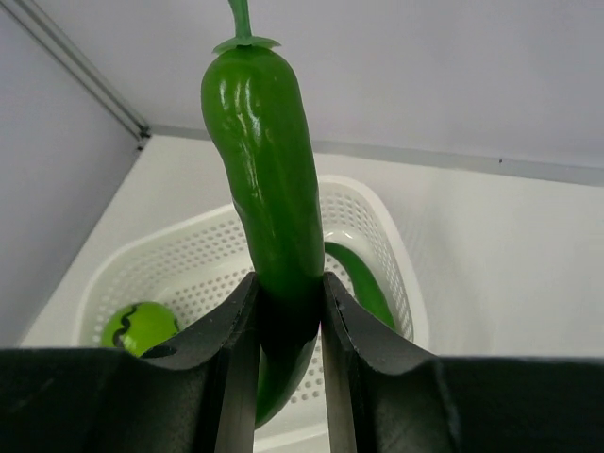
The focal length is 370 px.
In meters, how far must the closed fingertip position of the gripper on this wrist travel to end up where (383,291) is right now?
0.266

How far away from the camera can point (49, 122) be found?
1.910 ft

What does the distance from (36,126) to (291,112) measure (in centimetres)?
62.3

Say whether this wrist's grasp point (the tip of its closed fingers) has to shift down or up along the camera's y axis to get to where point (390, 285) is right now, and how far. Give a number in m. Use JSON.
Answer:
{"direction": "down", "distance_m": 0.038}

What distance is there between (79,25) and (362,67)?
0.414 meters

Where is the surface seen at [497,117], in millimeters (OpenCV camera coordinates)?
(209, -120, 391)

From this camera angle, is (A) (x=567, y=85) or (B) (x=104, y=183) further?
(B) (x=104, y=183)

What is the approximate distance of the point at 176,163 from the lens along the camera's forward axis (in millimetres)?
612

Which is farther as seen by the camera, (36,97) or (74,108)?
(74,108)

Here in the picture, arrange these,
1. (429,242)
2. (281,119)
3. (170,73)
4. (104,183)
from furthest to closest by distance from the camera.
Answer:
(104,183)
(170,73)
(429,242)
(281,119)

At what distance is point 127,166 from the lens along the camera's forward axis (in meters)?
0.703

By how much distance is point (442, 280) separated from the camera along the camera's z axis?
0.389m

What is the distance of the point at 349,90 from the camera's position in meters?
0.436

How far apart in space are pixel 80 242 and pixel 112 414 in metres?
0.682

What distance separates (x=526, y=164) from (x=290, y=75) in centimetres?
40.8

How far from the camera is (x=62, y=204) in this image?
626mm

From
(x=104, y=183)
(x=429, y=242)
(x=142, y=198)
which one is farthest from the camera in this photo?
(x=104, y=183)

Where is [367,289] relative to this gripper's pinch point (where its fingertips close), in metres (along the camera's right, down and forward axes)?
(0.070, 0.040, 0.226)

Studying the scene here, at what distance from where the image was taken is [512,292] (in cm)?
36.2

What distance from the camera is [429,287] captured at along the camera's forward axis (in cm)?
39.0

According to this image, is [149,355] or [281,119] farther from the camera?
[281,119]

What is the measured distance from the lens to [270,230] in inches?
4.63

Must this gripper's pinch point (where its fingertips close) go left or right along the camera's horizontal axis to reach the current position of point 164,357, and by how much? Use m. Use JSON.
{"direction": "left", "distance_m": 0.022}

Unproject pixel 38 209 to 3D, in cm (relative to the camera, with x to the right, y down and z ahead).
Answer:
(-42.7, -3.2, 59.3)

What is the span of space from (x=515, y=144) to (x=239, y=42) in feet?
1.318

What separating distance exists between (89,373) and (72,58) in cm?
70.6

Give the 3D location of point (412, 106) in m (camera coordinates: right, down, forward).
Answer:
(0.127, -0.141, 0.421)
